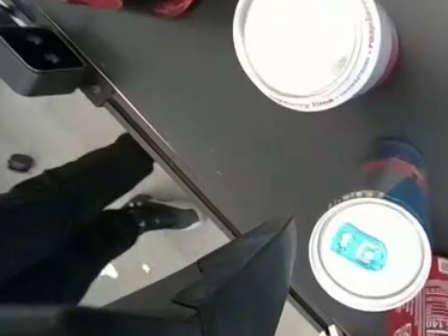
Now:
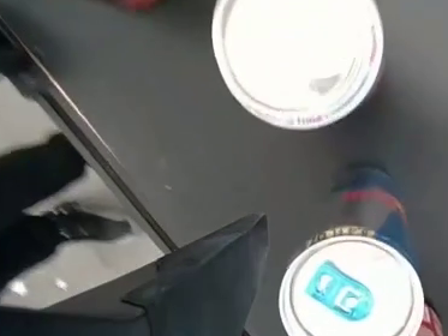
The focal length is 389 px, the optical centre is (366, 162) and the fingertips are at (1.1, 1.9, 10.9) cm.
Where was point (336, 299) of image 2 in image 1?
[357, 253]
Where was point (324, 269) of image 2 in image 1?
[345, 228]
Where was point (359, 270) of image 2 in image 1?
[374, 228]
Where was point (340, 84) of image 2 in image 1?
[344, 70]
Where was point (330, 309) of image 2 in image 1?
[352, 261]
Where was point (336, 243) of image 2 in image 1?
[353, 205]
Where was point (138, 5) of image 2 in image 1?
[174, 14]
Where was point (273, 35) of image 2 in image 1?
[283, 32]
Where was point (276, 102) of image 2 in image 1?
[294, 90]
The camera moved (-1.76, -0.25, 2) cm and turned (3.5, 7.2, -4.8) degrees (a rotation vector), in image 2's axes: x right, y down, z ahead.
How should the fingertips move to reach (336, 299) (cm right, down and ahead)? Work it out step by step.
Match in image 1: (357, 253)
Lens distortion: small
Corrected for the turn = (357, 253) rotated by (-3.5, -7.2, 4.8) degrees = (298, 277)
Parallax in x = 298 − 336 = -38 px
Pixels from centre = 298 − 366 = -68 px
Depth = (focal length × move right − pixels from centre × move ahead) / parallax = (389 × (-1.76) − (-68) × 2) / (-38) = (-684.64 − (-136)) / (-38) = -548.64 / (-38) = 14.4 cm
Right of the camera = (x − centre x) × depth / focal length = (336 − 366) × 14.4 / 389 = -1.1 cm
Down from the camera = (y − centre y) × depth / focal length = (299 − 162) × 14.4 / 389 = 5.1 cm
From the fingertips = (right, down, depth) − fingertips = (-1.1, 5.1, 14.4) − (1.1, 1.9, 10.9) = (-2.2, 3.2, 3.5) cm
Between the fingers? no
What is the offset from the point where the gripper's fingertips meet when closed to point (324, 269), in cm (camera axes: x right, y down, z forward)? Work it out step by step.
Match in image 1: (345, 228)
Lens distortion: small
Corrected for the turn = (345, 228) rotated by (-3.5, -7.2, 4.8) degrees = (288, 250)
Parallax in x = 288 − 324 = -36 px
Pixels from centre = 288 − 366 = -78 px
Depth = (focal length × move right − pixels from centre × move ahead) / parallax = (389 × (-1.76) − (-78) × 2) / (-36) = (-684.64 − (-156)) / (-36) = -528.64 / (-36) = 14.7 cm
Right of the camera = (x − centre x) × depth / focal length = (324 − 366) × 14.7 / 389 = -1.6 cm
Down from the camera = (y − centre y) × depth / focal length = (269 − 162) × 14.7 / 389 = 4.0 cm
From the fingertips = (right, down, depth) − fingertips = (-1.6, 4.0, 14.7) − (1.1, 1.9, 10.9) = (-2.7, 2.1, 3.8) cm
Between the fingers? no
